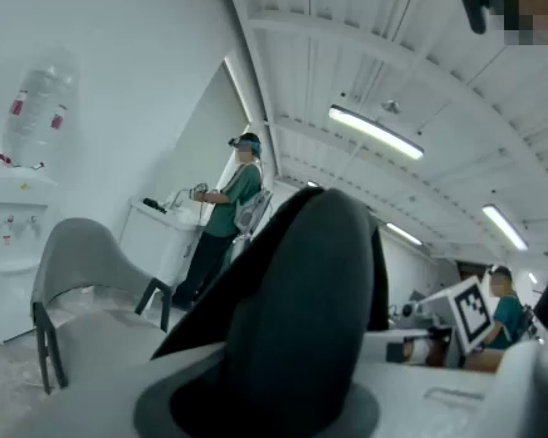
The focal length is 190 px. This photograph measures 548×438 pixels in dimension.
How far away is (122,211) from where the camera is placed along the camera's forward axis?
1.25 m

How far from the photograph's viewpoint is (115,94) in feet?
2.77

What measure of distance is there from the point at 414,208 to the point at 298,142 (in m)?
3.18

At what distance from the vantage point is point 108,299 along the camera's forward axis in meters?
1.07

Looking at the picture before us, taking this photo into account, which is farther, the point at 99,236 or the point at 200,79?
the point at 200,79

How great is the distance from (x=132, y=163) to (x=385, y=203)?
17.925 feet

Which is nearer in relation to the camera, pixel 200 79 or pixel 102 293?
pixel 102 293

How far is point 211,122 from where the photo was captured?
6.947 ft

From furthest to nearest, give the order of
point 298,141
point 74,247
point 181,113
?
1. point 298,141
2. point 181,113
3. point 74,247

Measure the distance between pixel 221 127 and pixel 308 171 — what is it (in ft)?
10.10

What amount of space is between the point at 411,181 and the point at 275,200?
370.1 centimetres

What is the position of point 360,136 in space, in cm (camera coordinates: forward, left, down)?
(296.2, -139.3, -134.4)

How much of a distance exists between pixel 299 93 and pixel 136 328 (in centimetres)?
319.7

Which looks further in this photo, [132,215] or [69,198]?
[132,215]

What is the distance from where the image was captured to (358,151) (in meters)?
3.19

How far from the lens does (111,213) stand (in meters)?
1.14

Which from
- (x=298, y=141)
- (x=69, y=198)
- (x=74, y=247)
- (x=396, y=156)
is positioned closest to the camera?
(x=74, y=247)

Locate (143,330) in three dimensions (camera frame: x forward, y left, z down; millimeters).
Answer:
(571, 523, 450)

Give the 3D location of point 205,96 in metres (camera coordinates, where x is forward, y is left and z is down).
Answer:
(1.744, 0.648, -1.295)

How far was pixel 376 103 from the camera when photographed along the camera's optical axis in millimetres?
2080

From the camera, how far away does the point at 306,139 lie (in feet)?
12.70

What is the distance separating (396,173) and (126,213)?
388.8cm

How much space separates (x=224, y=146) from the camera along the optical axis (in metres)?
2.67
